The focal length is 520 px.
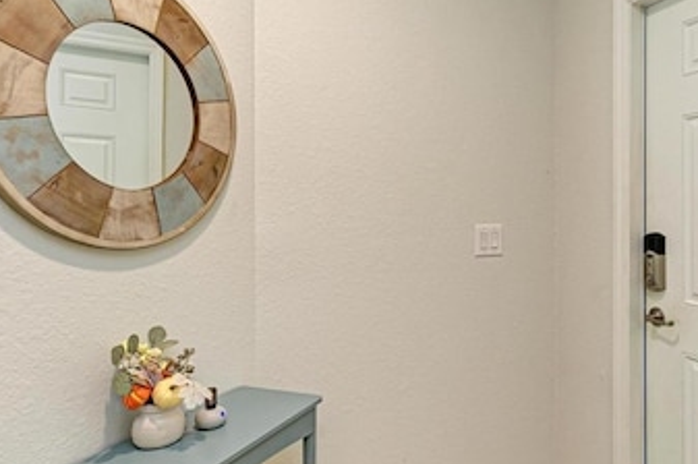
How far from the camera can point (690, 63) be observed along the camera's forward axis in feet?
4.74

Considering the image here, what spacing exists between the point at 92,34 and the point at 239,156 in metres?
0.49

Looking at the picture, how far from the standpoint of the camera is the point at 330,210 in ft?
5.68

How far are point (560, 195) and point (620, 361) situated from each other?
671mm

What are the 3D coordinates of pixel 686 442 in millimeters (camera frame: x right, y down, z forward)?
(1070, 666, 1516)

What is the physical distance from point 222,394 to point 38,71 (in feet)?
2.99

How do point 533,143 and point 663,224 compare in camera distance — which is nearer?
point 663,224

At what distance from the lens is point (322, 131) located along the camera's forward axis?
171 cm

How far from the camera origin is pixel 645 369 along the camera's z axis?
1668 mm

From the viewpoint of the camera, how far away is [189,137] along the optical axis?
142cm

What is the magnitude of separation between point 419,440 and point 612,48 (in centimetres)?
155

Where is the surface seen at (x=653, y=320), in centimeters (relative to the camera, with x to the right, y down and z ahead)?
(103, 30, 162)

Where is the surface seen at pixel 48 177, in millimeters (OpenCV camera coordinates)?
(-558, -111, 1137)

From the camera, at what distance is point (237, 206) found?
1.58 m

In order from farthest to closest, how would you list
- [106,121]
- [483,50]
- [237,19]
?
1. [483,50]
2. [237,19]
3. [106,121]

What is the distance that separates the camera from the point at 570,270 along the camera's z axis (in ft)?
6.37

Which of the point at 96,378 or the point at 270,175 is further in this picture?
the point at 270,175

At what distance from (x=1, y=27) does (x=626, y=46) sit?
5.45ft

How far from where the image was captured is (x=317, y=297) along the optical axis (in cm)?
174

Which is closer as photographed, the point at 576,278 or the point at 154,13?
the point at 154,13

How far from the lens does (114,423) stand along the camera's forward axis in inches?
50.8

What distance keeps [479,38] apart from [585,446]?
1.59 meters

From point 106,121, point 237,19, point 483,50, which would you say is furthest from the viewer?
point 483,50
